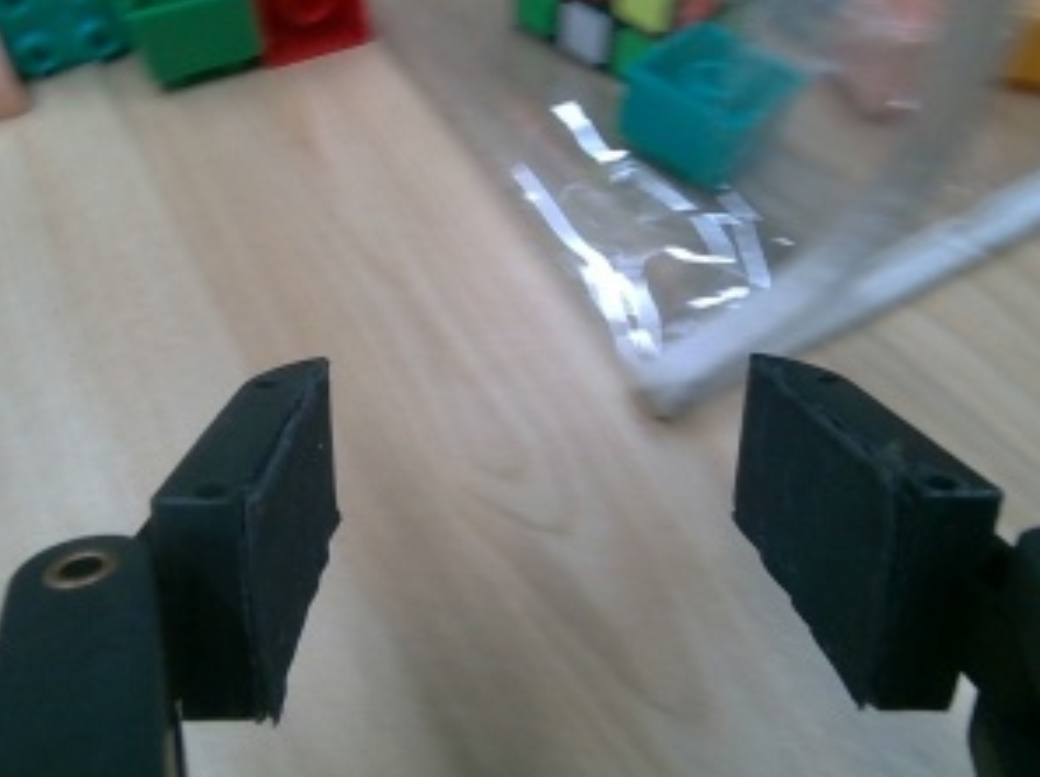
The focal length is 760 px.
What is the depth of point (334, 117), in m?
0.205
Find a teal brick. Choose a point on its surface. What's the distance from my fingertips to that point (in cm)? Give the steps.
Where the fingertips would meet: pixel (535, 401), depth ≈ 11.2 cm
Teal brick: pixel (702, 99), depth ≈ 18.2 cm
Forward = object depth - fingertip depth = 18.2 - 11.2 = 7.0 cm
Right of the fingertips ≈ 4.5 cm
Down from the fingertips ≈ -6.8 cm
Straight-line distance = √(forward² + right² + down²) = √(7.0² + 4.5² + (-6.8)²) = 10.7 cm
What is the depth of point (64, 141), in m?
0.197
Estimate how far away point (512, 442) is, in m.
0.150
